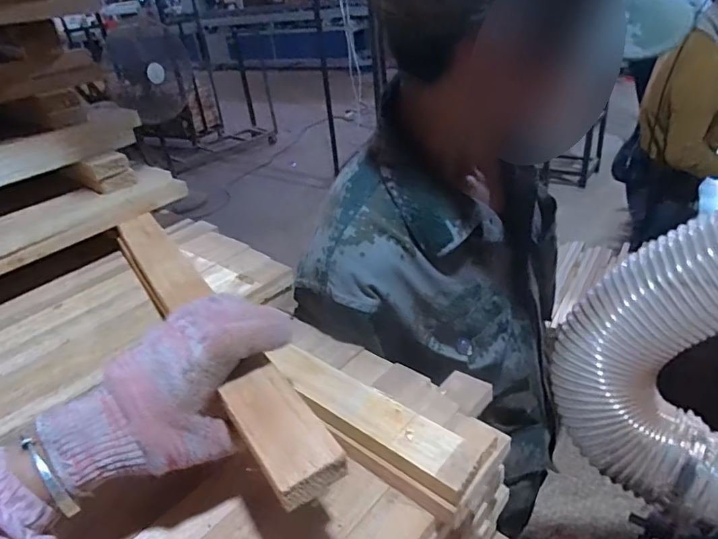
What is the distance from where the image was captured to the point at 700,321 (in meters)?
0.576

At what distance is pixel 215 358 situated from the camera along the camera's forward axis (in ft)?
1.065

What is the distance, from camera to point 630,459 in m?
0.632

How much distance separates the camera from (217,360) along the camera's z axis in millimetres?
325

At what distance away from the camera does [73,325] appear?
490mm

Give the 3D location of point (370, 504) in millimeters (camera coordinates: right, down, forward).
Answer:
(8, 177, 376)

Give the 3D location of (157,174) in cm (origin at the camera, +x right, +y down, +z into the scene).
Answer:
(-25.1, -11.9, 62.2)

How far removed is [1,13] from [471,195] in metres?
0.511

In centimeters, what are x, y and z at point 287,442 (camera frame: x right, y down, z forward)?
(-4.2, 10.1, 29.0)

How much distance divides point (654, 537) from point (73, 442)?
0.834 metres

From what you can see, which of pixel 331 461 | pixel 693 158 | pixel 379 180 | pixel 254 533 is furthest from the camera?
pixel 693 158

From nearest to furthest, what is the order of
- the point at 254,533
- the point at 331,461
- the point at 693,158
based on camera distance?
1. the point at 331,461
2. the point at 254,533
3. the point at 693,158

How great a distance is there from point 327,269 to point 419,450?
20.1 cm

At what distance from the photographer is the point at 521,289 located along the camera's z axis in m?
0.608

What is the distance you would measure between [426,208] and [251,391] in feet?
0.871

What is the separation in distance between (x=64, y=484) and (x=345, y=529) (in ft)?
0.618

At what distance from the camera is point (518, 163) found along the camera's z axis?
542mm

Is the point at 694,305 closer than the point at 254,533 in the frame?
No

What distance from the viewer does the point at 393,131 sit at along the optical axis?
0.495m

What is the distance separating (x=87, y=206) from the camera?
0.572 metres

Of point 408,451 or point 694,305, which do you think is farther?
point 694,305

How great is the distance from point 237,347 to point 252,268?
23.5cm

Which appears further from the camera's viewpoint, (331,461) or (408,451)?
(408,451)
